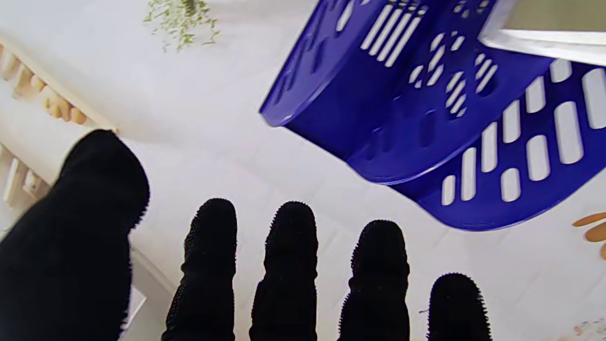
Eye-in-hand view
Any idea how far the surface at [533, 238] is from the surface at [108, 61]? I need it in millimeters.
approximately 786mm

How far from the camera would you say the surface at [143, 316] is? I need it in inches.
approximately 26.9in

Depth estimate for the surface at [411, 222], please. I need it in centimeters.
approximately 53.3cm

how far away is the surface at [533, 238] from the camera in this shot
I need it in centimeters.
approximately 48.9cm

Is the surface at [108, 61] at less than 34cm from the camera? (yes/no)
no

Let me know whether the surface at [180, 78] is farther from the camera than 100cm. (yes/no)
no

